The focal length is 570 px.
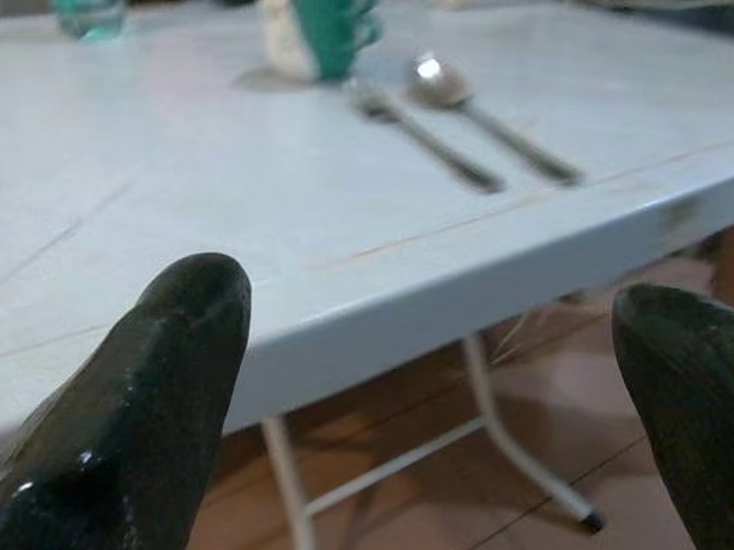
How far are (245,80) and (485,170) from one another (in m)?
0.271

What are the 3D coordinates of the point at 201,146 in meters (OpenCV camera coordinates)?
(-0.111, -0.087, 0.385)

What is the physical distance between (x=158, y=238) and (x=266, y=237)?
5.4 centimetres

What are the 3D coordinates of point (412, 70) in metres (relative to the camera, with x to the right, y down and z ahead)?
(0.036, -0.157, 0.428)

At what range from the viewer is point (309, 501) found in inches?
35.63

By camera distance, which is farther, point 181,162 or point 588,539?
point 588,539

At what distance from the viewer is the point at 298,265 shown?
0.864 ft

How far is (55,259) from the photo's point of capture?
27.5cm

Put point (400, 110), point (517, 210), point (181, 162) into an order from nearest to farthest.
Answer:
point (517, 210)
point (181, 162)
point (400, 110)

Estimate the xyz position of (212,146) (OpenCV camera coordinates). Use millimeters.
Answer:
(-104, -86, 384)

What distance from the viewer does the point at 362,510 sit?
921 millimetres

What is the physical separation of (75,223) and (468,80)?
1.094 ft

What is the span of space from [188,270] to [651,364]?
72mm

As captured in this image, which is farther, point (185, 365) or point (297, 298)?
point (297, 298)

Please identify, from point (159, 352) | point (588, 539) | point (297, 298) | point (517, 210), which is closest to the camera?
point (159, 352)

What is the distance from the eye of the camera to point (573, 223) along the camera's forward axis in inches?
11.25

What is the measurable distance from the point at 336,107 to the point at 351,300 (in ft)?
0.786

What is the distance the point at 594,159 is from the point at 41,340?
0.311 m

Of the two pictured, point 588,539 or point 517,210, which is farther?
point 588,539

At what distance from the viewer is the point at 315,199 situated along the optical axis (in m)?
0.316

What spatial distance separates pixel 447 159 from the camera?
13.85 inches

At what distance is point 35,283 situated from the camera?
0.259 metres

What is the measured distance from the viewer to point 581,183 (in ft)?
1.053
